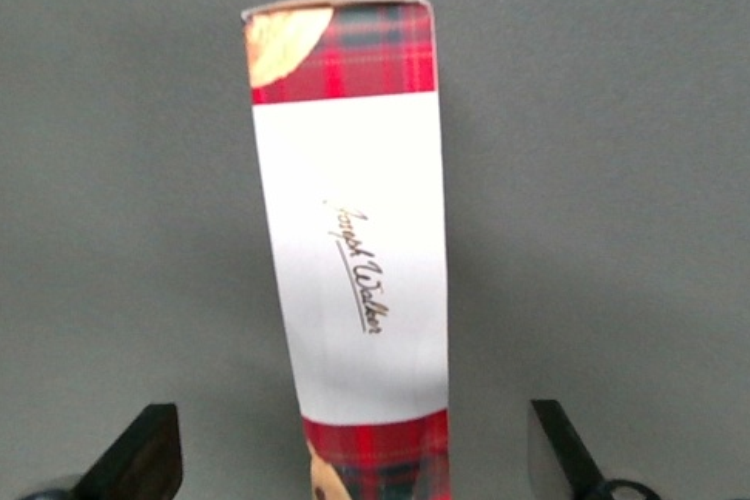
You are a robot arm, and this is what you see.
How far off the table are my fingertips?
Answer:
6.1 cm
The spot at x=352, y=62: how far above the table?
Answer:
8.4 cm
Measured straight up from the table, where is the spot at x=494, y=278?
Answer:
0.0 cm
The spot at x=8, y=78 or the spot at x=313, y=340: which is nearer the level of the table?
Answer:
The spot at x=8, y=78
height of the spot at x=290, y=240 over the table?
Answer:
8.3 cm
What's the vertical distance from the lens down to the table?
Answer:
20.8 cm
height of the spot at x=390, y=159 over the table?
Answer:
8.4 cm
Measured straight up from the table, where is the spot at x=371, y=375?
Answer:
8.3 cm
